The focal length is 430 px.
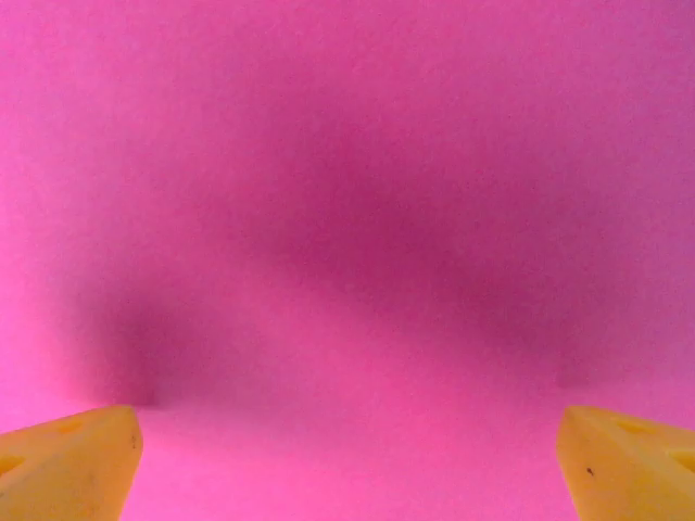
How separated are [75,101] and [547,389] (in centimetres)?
11.6

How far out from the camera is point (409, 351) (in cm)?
9.7

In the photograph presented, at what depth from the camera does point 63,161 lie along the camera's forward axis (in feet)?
0.252

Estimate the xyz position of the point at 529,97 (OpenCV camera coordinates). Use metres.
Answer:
(0.033, -0.030, 0.076)

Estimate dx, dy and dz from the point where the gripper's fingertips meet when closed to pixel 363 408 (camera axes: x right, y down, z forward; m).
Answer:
(0.003, -0.001, 0.009)

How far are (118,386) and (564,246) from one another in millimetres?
103

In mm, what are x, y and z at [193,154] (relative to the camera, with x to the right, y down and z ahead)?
(-28, -20, 78)

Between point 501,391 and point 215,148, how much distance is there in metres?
0.084

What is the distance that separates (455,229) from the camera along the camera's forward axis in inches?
3.37

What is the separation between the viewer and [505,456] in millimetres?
111

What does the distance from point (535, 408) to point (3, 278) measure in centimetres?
12.2

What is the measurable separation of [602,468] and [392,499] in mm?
57

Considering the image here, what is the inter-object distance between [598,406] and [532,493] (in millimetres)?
32

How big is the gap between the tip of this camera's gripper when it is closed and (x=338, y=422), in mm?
11

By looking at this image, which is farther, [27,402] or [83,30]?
[27,402]

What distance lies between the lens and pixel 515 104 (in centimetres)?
7.7

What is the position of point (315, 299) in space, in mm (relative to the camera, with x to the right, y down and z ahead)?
(-7, 7, 90)

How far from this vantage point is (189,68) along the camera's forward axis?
7.2 cm

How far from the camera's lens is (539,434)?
10.9 cm

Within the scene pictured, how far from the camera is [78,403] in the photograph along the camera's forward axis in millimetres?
98

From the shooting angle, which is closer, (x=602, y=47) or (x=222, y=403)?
(x=602, y=47)

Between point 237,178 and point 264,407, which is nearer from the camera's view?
point 237,178

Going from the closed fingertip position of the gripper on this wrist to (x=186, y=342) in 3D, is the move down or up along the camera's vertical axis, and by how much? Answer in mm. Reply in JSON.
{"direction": "up", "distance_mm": 18}

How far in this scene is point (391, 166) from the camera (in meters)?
0.080

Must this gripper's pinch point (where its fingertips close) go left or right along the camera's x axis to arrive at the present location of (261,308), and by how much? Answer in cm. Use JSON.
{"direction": "left", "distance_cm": 1.9}
